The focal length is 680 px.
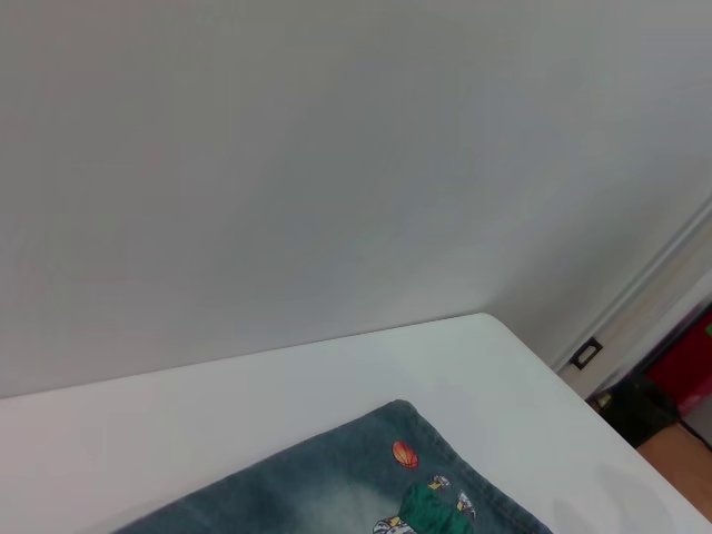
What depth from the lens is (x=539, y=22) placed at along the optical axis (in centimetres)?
48.8

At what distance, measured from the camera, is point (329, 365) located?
64.9cm

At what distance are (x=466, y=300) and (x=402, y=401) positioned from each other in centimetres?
22.2

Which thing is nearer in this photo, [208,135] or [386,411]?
[208,135]

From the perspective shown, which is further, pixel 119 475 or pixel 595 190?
pixel 595 190

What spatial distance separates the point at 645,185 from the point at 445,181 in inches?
18.06

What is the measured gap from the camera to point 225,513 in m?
0.448

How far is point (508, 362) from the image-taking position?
0.851m

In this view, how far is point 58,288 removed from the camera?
0.396m

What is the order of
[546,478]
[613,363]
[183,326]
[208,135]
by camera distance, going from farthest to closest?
[613,363], [546,478], [183,326], [208,135]

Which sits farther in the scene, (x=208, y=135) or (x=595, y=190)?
(x=595, y=190)

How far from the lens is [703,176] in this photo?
3.441 ft

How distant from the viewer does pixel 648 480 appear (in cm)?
79.0

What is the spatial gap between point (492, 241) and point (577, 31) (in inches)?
10.40

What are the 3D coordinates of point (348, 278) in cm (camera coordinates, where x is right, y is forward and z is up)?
(0.0, 60.6, -0.7)

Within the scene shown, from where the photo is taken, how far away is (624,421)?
2.548 m

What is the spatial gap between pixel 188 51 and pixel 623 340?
90.76 inches

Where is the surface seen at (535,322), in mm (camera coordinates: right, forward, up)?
(301, 1095, -82)

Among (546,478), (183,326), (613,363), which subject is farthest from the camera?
(613,363)

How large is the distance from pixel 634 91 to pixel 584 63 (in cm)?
13.0

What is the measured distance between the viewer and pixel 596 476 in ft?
2.415

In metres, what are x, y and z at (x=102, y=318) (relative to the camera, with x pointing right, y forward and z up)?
(-0.159, 0.441, -0.031)

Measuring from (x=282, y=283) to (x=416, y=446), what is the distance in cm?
20.1
